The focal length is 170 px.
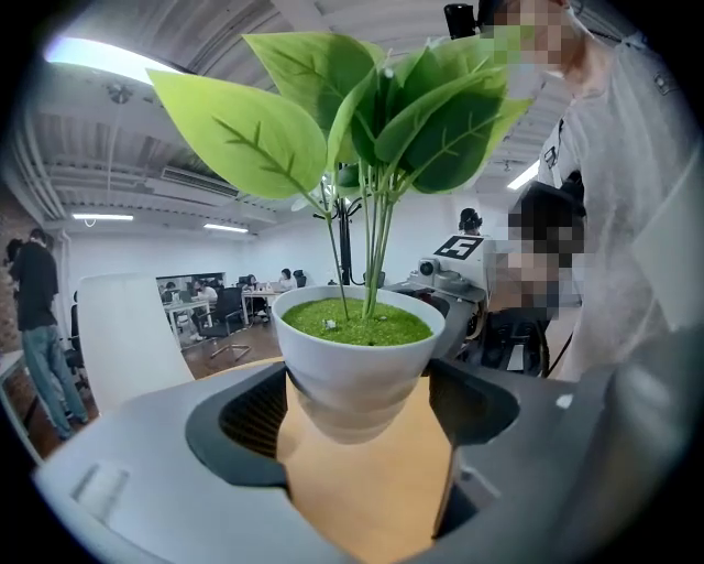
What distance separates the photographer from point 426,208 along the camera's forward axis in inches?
137.44

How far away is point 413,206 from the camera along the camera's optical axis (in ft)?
11.775

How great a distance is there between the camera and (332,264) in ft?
14.266

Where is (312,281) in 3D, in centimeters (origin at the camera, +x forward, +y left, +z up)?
(456.2, 123.3, -1.3)

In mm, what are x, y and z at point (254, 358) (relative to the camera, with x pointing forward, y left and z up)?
(2200, 1583, -1202)

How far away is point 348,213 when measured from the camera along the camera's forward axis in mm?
775

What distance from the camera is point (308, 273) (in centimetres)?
459.4

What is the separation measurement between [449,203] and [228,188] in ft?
14.991

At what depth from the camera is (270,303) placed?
4310mm

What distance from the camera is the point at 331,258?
434.8 centimetres

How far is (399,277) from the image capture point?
12.666ft
